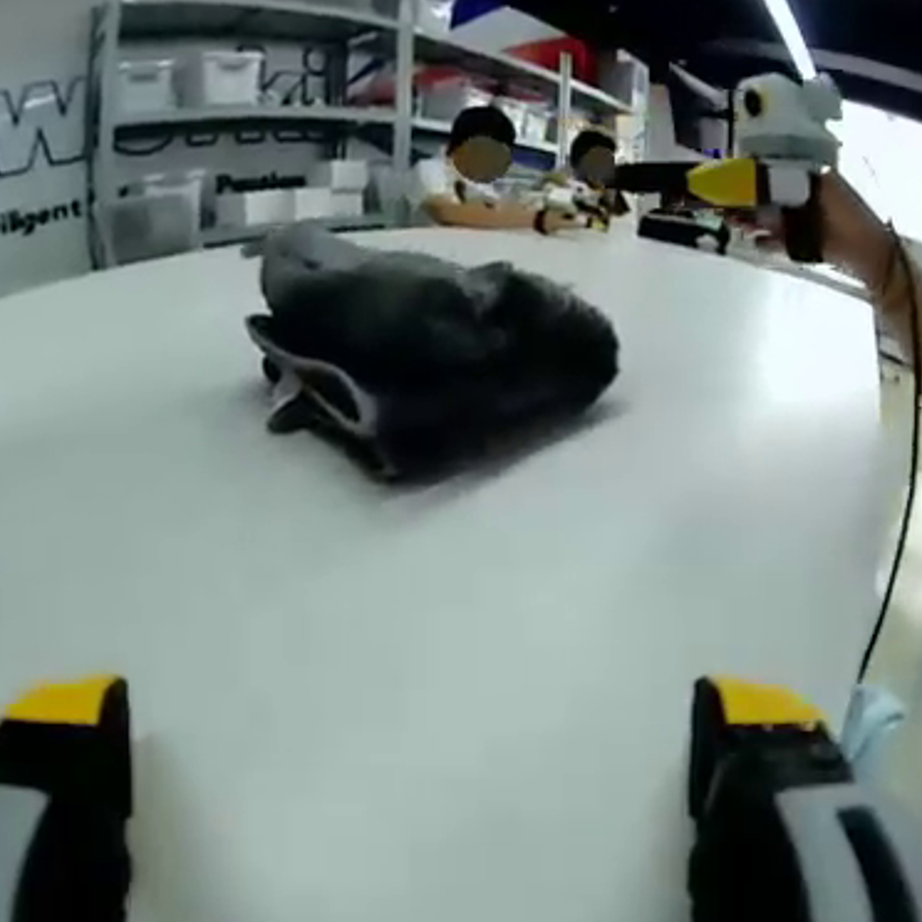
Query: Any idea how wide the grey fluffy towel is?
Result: 94mm
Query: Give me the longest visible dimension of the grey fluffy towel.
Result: 203mm
